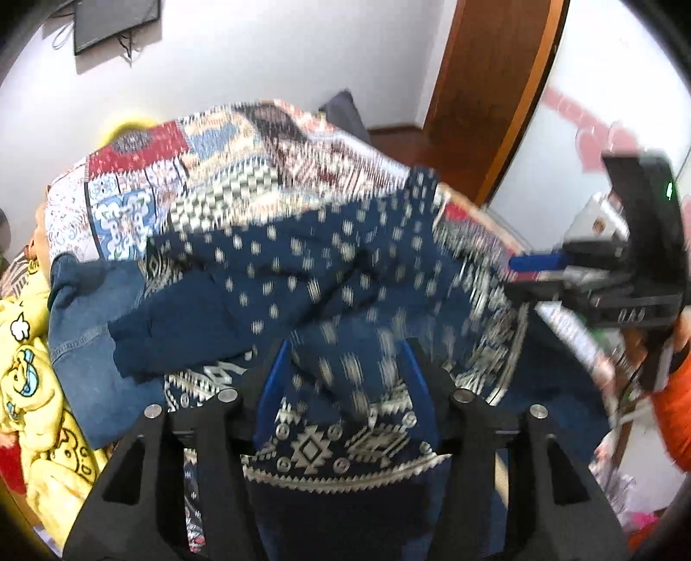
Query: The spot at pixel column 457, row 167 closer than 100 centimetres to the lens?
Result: no
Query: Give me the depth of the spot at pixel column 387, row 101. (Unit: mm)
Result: The camera is 1626 millimetres from the spot at pixel column 387, row 101.
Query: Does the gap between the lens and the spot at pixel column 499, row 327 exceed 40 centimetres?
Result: no
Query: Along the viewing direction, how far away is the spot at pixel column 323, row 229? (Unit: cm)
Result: I'd say 29.7 centimetres.
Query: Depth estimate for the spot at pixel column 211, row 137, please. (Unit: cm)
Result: The depth is 46.6 centimetres.
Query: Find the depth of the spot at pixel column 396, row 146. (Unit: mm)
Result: Somewhere near 1764 millimetres.
